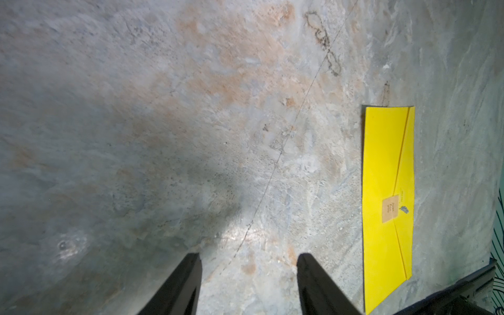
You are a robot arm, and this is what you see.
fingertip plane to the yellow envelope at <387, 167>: 4.7 in
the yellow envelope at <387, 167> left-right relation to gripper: Right
